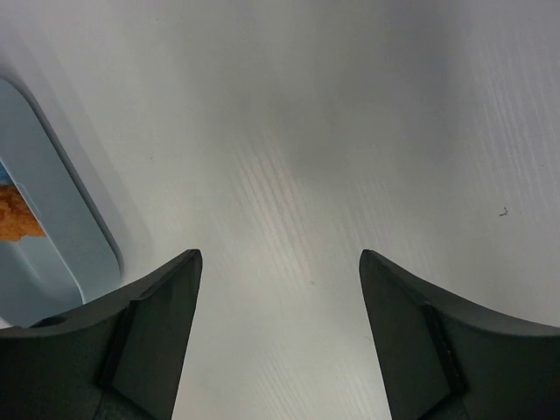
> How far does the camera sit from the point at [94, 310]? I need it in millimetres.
Approximately 83 mm
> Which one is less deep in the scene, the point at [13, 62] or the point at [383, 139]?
The point at [383, 139]
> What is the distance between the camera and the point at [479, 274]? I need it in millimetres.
Approximately 194 mm
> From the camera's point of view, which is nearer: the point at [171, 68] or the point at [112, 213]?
The point at [171, 68]
